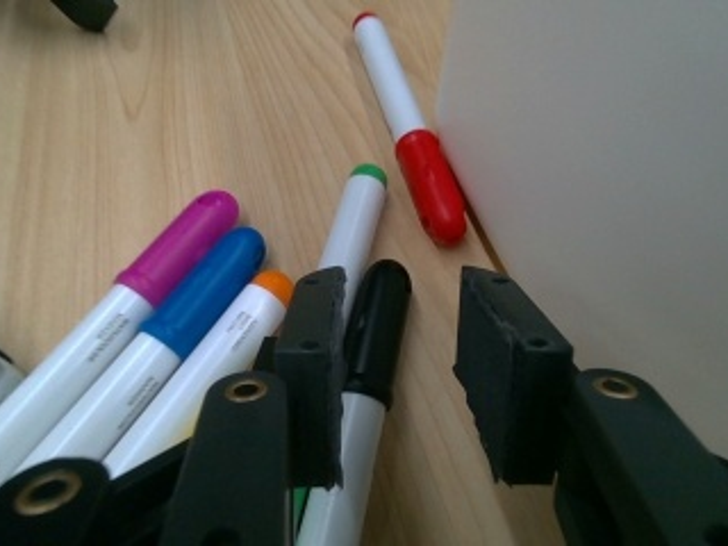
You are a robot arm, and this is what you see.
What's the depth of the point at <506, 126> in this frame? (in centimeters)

13.9 cm.

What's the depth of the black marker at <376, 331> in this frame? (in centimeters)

14.2 cm.

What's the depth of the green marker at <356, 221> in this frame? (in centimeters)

16.3 cm.

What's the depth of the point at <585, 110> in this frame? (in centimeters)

10.6 cm.

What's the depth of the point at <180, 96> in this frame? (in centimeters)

21.4 cm.

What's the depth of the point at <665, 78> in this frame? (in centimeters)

8.4 cm.

